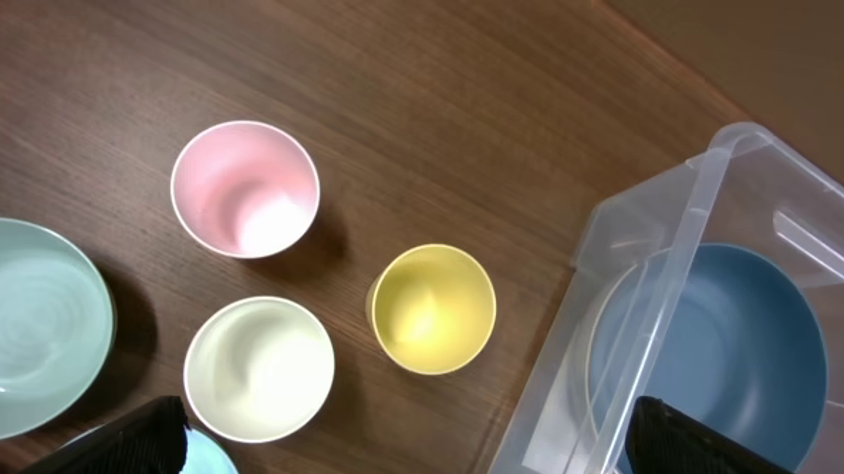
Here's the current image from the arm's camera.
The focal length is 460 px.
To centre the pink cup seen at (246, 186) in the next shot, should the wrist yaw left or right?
Left
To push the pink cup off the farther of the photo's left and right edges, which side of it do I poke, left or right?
Left
